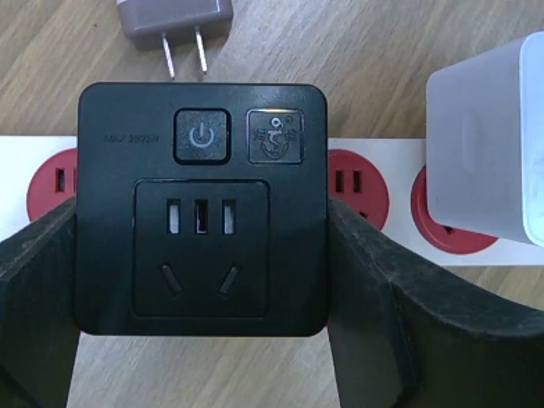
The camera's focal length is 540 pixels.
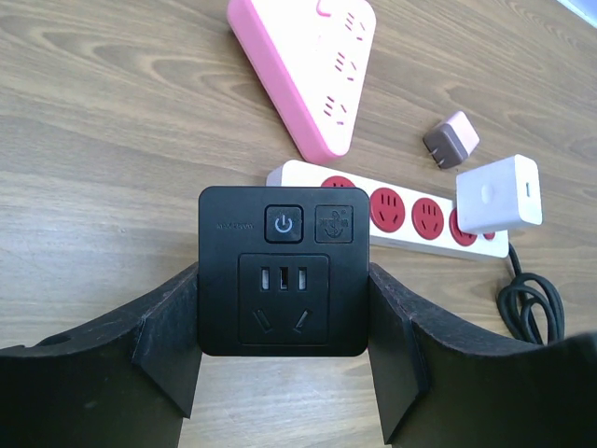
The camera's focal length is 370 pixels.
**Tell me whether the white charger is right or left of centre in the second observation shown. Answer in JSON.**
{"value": "right"}

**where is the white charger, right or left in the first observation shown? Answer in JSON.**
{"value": "right"}

